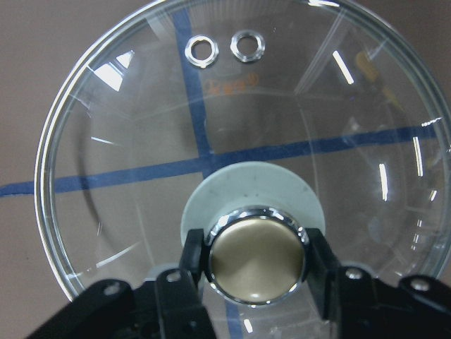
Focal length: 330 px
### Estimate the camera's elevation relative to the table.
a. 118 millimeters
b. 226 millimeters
b

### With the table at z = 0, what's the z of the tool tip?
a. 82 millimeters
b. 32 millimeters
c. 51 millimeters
a

